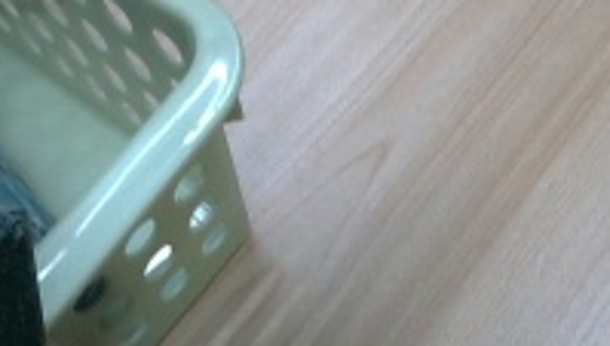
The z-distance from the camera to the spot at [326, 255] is 19 cm.
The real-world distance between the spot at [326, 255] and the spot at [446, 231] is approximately 3 cm.
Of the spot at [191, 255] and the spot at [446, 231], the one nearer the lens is the spot at [191, 255].
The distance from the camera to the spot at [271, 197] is 20 cm.
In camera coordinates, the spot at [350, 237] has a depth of 19 cm.
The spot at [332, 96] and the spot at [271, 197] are 4 cm apart.
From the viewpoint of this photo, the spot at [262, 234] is 19 cm away.
